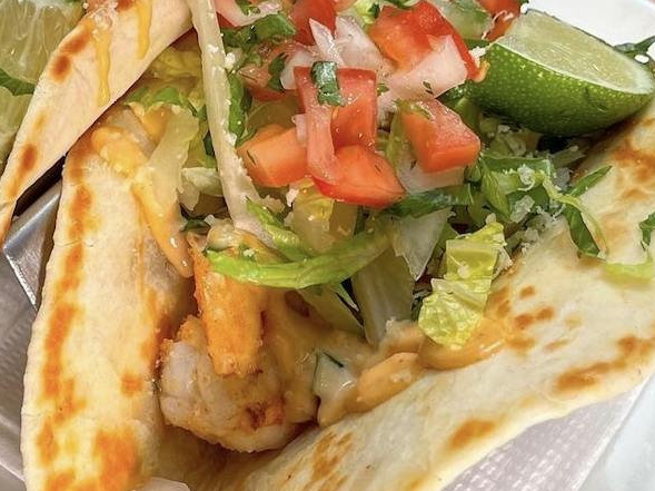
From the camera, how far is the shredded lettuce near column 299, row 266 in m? Close to 0.336 meters.
